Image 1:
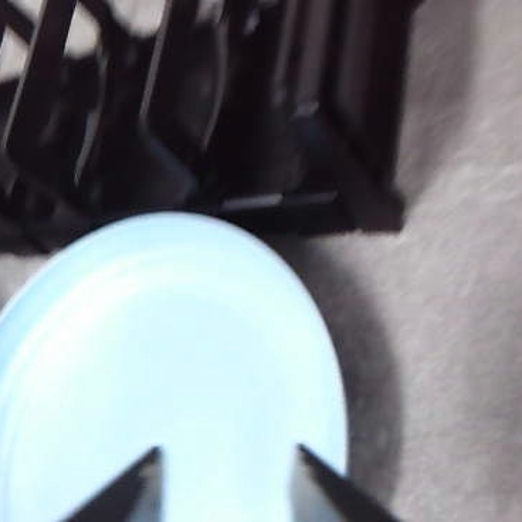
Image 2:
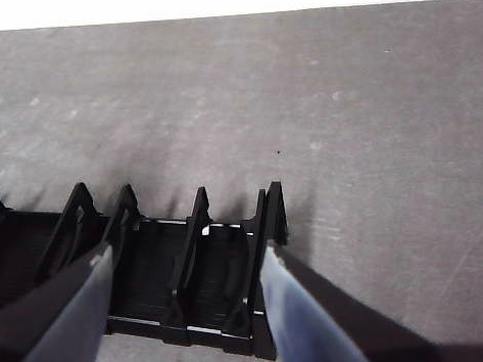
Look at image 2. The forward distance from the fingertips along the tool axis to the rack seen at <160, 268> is 24.9 cm.
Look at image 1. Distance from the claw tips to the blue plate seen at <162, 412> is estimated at 14.7 cm.
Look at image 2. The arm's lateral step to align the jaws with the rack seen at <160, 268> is 2.5 cm left.
